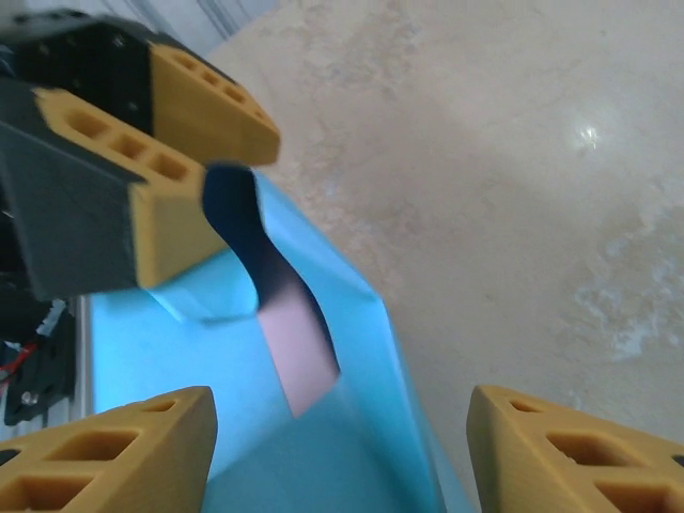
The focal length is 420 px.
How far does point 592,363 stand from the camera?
209 millimetres

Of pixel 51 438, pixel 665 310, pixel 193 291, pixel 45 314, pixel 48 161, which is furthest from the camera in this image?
pixel 45 314

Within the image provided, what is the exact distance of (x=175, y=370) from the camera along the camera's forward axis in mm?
119

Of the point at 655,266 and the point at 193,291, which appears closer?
the point at 193,291

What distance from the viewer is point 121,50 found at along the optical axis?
0.17 meters

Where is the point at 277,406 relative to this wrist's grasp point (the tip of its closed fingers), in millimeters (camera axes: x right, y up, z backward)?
(-17, -5, -13)

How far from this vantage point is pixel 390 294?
27.4 centimetres

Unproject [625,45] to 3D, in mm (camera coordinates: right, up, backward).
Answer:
(197, 144, -288)

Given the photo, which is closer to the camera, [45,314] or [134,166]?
[134,166]

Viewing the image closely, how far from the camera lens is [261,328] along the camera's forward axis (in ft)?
0.39

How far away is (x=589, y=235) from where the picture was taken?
0.24 m

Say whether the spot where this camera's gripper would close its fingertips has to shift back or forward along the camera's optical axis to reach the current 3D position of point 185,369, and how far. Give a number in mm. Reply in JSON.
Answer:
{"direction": "forward", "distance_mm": 25}

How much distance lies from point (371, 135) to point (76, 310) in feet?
1.06

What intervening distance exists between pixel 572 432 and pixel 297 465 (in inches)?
2.38

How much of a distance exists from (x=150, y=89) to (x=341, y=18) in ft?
1.13

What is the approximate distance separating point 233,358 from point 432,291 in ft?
0.56

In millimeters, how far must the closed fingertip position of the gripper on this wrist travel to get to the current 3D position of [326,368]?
16

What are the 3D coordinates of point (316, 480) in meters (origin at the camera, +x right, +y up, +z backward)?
(-0.005, -0.053, -0.097)

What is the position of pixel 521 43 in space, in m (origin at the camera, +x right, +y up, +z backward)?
(0.143, 0.166, -0.329)

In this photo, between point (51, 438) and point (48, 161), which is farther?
point (48, 161)

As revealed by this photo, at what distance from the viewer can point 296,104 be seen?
415 millimetres

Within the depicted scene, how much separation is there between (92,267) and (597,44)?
0.35 meters

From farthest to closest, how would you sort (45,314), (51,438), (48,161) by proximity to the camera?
(45,314) → (48,161) → (51,438)

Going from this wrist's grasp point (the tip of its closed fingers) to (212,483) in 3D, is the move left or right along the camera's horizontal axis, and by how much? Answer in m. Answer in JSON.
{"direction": "left", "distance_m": 0.031}

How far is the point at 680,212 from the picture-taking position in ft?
0.74

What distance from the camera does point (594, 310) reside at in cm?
21.9

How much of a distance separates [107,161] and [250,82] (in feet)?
1.32
